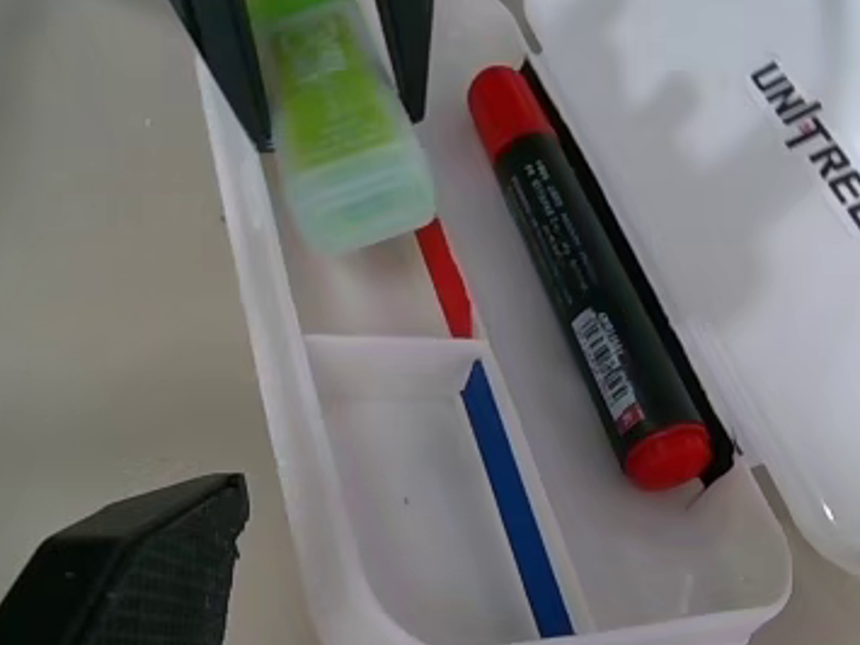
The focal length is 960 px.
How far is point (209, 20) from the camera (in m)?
0.17
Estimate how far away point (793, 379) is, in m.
0.20
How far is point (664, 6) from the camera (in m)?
0.24
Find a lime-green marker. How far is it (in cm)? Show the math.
Location: (352, 158)
Endpoints: (272, 113), (383, 79)
Size in pixels = sqrt((383 - 272)^2 + (113 - 79)^2) = 116 px
Physical size: about 2.3 cm
Distance from the camera = focal length * physical size / size in pixels = 960 * 2.3 / 116 = 19.0 cm
